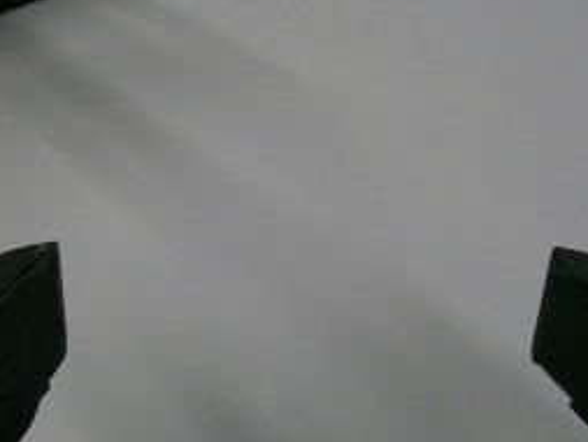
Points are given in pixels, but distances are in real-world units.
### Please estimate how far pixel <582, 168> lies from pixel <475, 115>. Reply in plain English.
The distance is about 54 mm.

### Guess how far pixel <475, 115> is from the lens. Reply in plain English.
Around 264 mm.

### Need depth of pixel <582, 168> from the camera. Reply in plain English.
Estimated at 240 mm.

